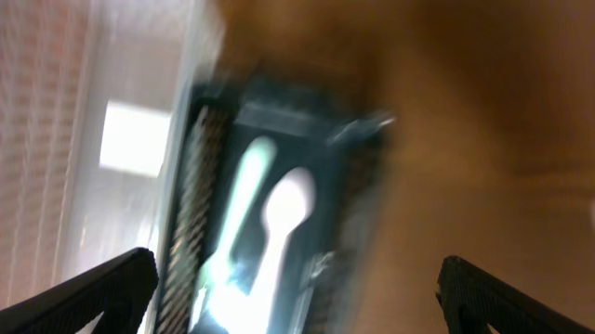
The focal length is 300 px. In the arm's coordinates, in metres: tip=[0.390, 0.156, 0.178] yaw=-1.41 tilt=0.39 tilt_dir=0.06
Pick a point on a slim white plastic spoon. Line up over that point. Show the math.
Slim white plastic spoon: pixel (290, 200)
Spot straight below the gripper: (287, 195)
Gap right in the picture: about 0.003 m
Gap up in the picture: about -0.006 m
Picture right, in the arm's axes = (cos(yaw), sin(yaw)) = (cos(-1.41), sin(-1.41)) = (0.160, -0.987)
Picture up, in the arm's axes = (-sin(yaw), cos(yaw)) = (0.987, 0.160)
Move = gap right * picture right + gap up * picture up = 0.003 * (0.160, -0.987) + (-0.006) * (0.987, 0.160) = (-0.005, -0.004) m
New position = tip + move = (0.390, 0.156) + (-0.005, -0.004) = (0.385, 0.152) m
Distance to move = sqrt((-0.005)^2 + (-0.004)^2) = 0.006 m
Lined up to begin with (within 0.02 m)? 0.006 < 0.02, so yes
